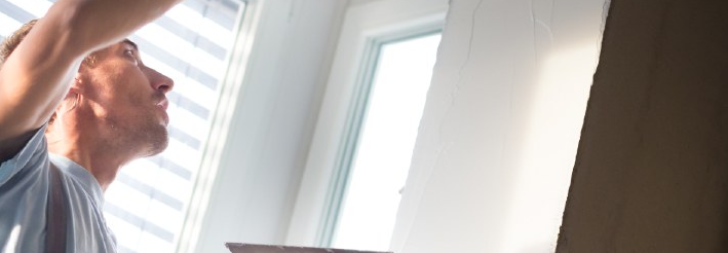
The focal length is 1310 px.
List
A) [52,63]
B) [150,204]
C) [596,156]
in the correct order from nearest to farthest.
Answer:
[52,63], [596,156], [150,204]

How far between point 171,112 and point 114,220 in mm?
223

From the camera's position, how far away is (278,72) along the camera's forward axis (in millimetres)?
2349

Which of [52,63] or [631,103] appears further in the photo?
[631,103]

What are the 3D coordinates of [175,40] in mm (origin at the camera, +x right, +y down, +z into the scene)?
(-325, -148, 2241)

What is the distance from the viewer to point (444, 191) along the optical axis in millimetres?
1834

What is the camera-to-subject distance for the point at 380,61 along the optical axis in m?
2.40

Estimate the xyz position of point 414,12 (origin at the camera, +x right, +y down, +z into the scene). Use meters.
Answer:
(0.09, -0.20, 2.32)

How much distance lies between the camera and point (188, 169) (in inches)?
88.3

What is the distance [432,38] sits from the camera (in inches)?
91.0

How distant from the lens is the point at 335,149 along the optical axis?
2330 millimetres

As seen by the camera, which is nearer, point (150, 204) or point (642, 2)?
point (642, 2)

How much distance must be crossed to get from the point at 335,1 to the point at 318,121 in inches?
9.1

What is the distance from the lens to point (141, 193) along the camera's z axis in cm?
216

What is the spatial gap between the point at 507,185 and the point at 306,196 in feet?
2.14

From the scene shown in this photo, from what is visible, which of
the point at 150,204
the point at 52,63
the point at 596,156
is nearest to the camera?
the point at 52,63

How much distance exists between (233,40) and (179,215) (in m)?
0.34

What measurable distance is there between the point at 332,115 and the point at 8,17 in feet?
2.05

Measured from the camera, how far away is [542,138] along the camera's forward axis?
1.75 m

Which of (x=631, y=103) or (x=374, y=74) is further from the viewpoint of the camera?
(x=374, y=74)

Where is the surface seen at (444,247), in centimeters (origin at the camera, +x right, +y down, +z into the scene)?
(11, 17, 179)

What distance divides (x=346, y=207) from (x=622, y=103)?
2.24 ft

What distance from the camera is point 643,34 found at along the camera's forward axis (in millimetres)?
1802
